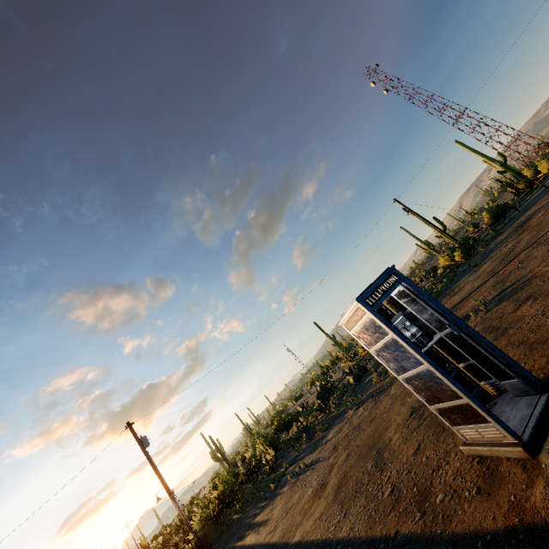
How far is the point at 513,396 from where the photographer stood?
4.09 meters

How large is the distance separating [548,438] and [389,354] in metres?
1.94

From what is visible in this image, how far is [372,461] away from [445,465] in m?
2.80

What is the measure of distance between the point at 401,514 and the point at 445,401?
2020 mm

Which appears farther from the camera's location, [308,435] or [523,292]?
[308,435]

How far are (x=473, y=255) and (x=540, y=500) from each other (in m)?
26.0

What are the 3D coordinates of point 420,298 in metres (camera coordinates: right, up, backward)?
(2.35, -0.38, -4.42)

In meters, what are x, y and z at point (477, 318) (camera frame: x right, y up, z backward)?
(6.57, -1.43, -8.89)

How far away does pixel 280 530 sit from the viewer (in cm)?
797

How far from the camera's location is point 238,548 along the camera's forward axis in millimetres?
9891

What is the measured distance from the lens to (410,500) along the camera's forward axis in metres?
4.42

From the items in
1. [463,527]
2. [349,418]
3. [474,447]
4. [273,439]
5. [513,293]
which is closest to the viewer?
[463,527]

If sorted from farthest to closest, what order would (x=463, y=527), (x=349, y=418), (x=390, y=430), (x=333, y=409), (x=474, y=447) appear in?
(x=333, y=409)
(x=349, y=418)
(x=390, y=430)
(x=474, y=447)
(x=463, y=527)

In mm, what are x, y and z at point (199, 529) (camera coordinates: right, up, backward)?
(-4093, -13916, -14969)

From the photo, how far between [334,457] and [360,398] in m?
4.48

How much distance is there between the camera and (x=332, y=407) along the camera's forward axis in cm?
1619

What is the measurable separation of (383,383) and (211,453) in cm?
4425

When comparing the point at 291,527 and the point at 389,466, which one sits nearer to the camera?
the point at 389,466

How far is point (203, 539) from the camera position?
46.2 feet

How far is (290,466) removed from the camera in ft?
47.2

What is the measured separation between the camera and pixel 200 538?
15000mm

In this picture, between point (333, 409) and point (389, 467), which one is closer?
point (389, 467)

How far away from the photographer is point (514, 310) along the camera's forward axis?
716 centimetres
